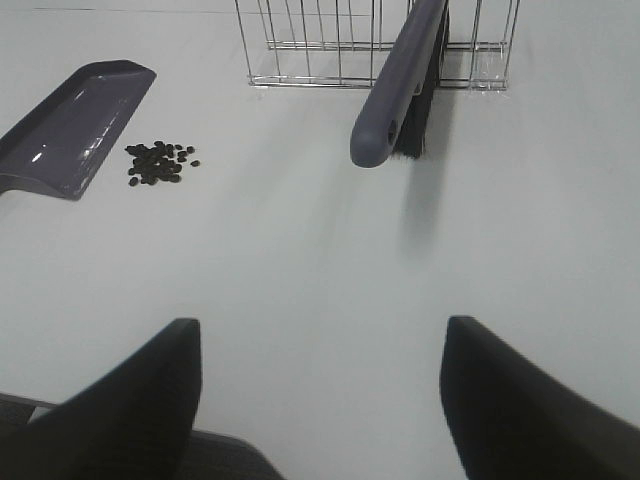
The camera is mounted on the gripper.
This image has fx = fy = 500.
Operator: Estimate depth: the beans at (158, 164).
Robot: approx. 52.3 cm
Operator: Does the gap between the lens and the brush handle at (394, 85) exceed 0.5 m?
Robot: no
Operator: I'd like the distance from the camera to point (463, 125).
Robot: approx. 52.2 cm
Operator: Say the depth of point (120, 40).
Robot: approx. 69.6 cm
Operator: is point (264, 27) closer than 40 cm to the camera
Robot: no
